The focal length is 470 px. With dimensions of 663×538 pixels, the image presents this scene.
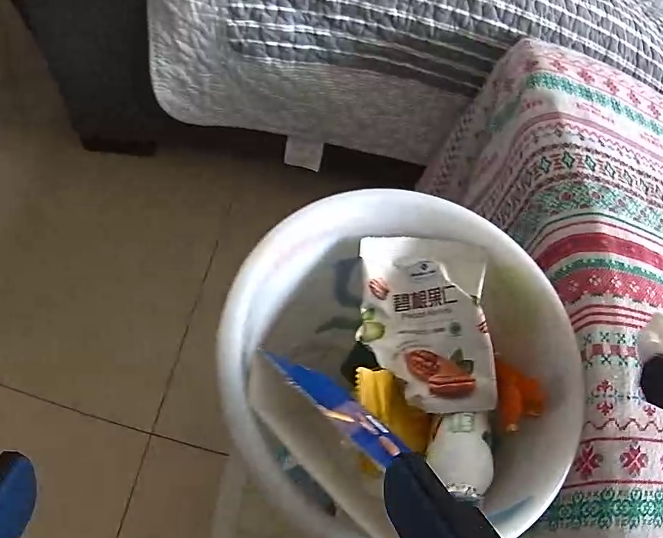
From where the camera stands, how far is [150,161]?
2.303ft

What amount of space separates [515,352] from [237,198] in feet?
1.633

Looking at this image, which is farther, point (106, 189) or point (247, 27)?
point (106, 189)

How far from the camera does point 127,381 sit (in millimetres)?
513

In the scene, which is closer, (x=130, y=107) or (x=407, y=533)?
(x=407, y=533)

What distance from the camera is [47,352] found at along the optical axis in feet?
1.678

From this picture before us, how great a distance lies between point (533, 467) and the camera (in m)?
0.222

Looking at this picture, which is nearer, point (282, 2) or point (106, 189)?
point (282, 2)

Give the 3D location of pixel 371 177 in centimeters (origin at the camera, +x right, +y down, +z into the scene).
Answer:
(5.8, -12.8, 65.3)

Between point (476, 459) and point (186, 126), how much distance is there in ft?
1.866

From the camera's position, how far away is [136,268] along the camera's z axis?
0.595 m

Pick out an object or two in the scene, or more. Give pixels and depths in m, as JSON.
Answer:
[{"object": "bin", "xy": [251, 302], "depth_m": 0.222}]

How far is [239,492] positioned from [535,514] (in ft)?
0.782

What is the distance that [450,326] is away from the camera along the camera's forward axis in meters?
0.271

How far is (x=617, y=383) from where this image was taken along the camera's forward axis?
0.221 m

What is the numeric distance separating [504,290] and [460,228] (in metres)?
0.048

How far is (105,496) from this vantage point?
0.436 metres

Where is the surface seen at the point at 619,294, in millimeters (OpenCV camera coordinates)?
(180, 9, 251)
